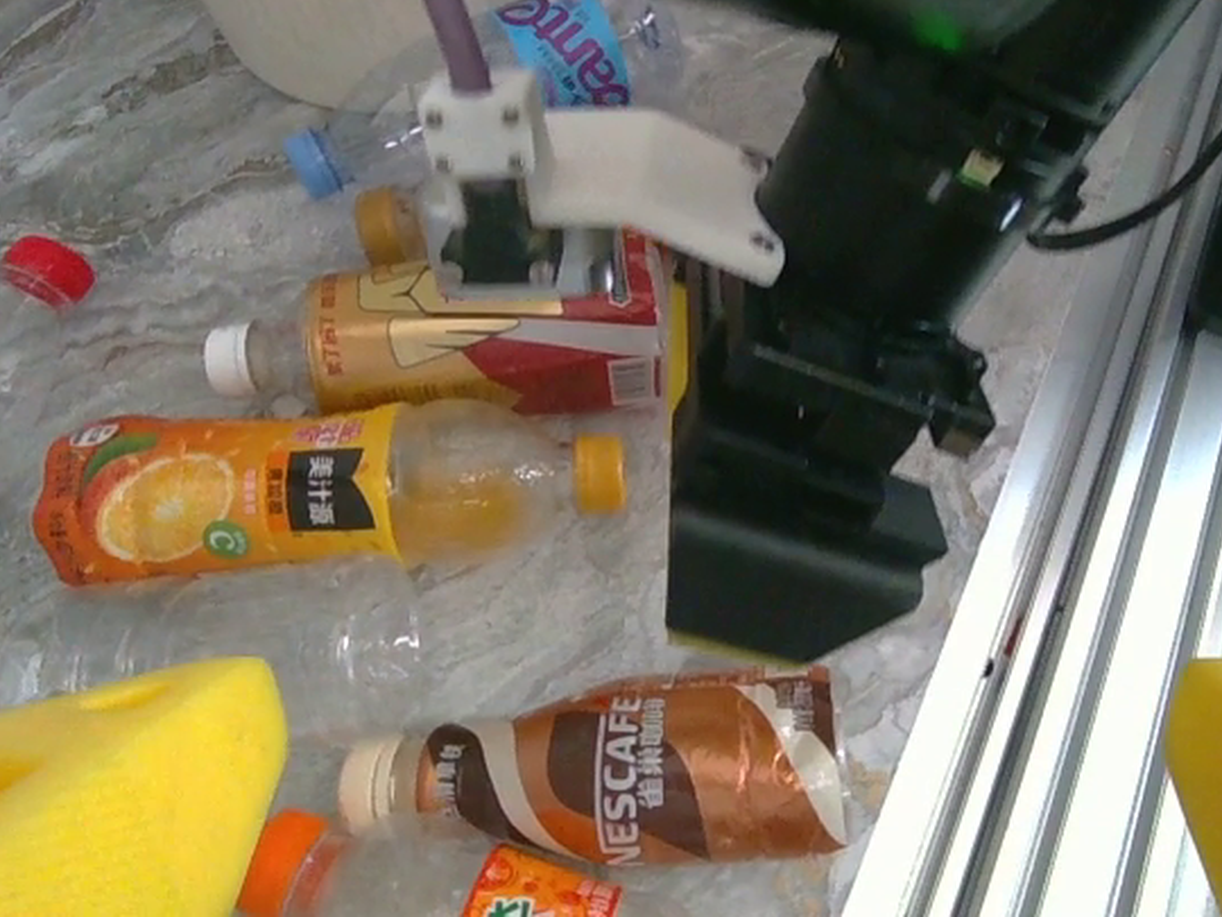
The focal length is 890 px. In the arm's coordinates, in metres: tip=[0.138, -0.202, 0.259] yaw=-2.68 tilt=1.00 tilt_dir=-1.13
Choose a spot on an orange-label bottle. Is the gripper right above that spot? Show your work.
Orange-label bottle: at (143, 496)
Going straight down, the gripper lands at: (709, 845)
Gap right in the image ~ -0.198 m
Gap up in the image ~ 0.106 m
Image right, in the arm's axes = (cos(yaw), sin(yaw)) = (cos(-2.68), sin(-2.68)) = (-0.895, -0.445)
Image up, in the arm's axes = (-sin(yaw), cos(yaw)) = (0.445, -0.895)
Move = gap right * image right + gap up * image up = -0.198 * (-0.895, -0.445) + 0.106 * (0.445, -0.895) = (0.224, -0.007) m
Target = tip + move = (0.138, -0.202) + (0.224, -0.007) = (0.362, -0.209) m
Distance to move = sqrt(0.224**2 + (-0.007)**2) = 0.224 m
Lined up (within 0.02 m)? 0.224 >= 0.02, so no
